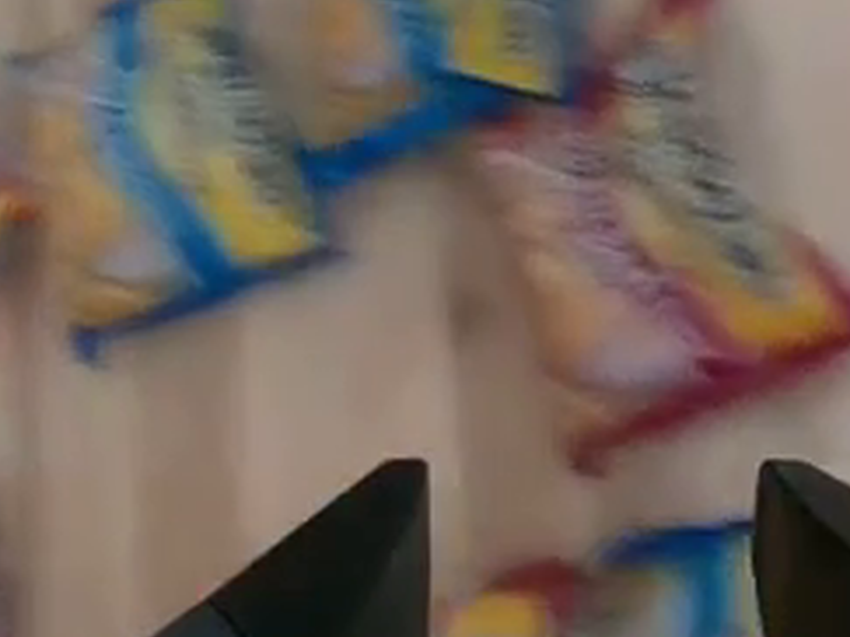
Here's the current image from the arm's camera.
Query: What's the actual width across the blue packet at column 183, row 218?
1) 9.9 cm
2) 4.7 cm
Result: 1
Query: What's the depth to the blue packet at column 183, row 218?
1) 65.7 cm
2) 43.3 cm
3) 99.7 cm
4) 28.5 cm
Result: 2
